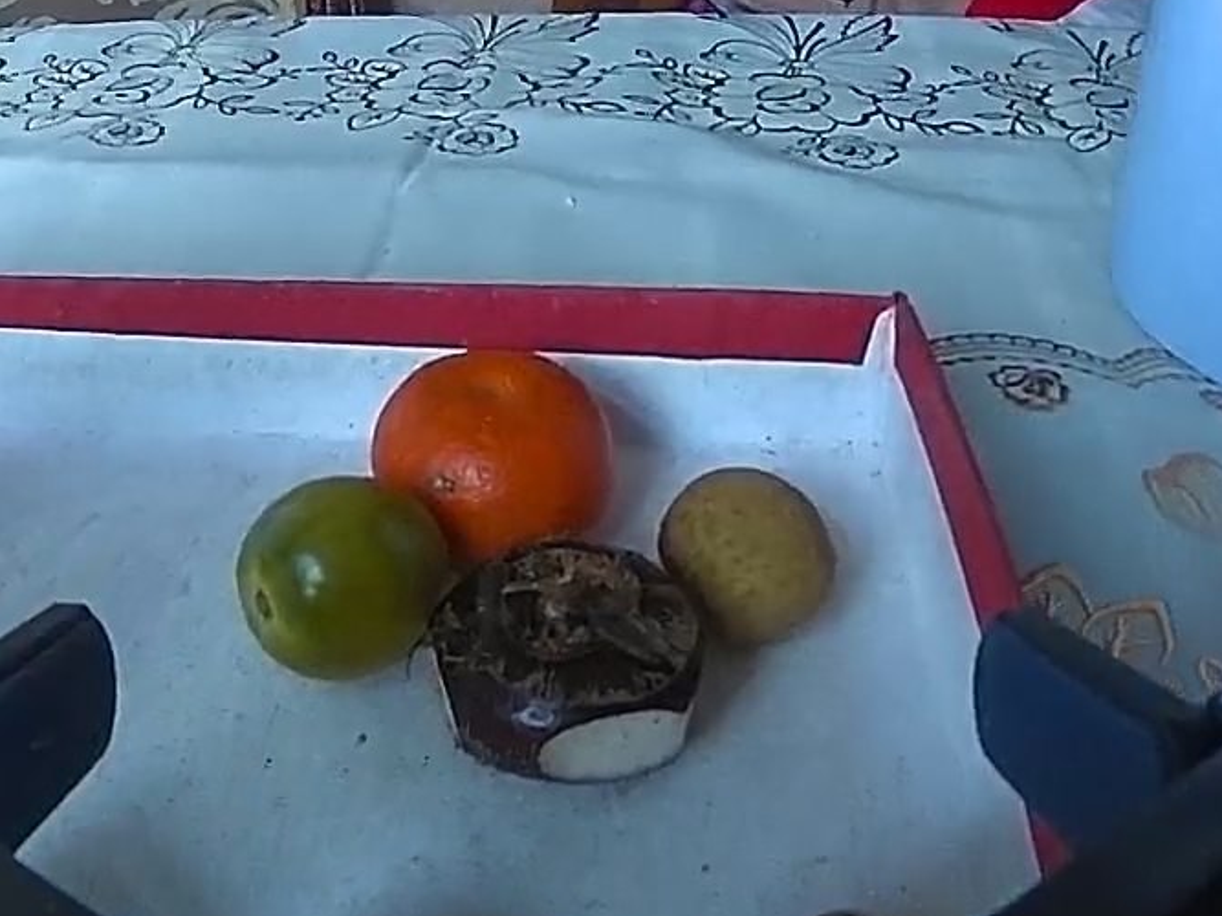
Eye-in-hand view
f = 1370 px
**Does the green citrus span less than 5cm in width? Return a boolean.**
true

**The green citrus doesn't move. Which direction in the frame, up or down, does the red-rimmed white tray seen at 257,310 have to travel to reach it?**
down

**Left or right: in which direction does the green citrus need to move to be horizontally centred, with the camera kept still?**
right

